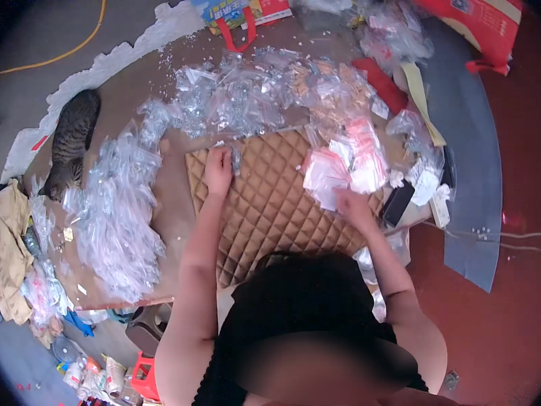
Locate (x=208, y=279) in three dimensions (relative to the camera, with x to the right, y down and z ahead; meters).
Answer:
(-0.124, 0.150, 0.380)

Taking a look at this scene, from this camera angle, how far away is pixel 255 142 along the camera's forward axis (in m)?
0.557

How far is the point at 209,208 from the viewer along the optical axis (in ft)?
1.600

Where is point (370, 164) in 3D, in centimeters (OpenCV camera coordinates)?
(29.5, -11.5, 56.0)

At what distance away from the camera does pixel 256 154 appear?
565mm

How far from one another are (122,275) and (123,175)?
0.331 metres

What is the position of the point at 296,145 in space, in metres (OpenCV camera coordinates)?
(0.071, -0.162, 0.565)

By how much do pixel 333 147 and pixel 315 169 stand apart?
0.083 m

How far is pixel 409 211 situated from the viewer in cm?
60.1

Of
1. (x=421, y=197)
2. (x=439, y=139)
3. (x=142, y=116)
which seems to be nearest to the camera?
(x=439, y=139)

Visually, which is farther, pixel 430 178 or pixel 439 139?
pixel 430 178

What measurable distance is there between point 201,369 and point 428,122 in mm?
740

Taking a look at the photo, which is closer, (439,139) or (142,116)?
(439,139)

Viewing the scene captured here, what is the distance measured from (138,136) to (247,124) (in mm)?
340

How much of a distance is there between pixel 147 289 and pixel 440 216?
1099mm

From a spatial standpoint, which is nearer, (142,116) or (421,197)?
(142,116)

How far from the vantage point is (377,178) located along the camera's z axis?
1.876 ft

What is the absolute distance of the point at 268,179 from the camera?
576mm

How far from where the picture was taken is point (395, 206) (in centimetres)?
58.9

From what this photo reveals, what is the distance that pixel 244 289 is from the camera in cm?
59.2

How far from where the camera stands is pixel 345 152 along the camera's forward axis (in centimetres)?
55.8

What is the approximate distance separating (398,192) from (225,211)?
1.787 ft

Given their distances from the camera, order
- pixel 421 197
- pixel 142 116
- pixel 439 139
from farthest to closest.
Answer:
pixel 421 197 > pixel 142 116 > pixel 439 139
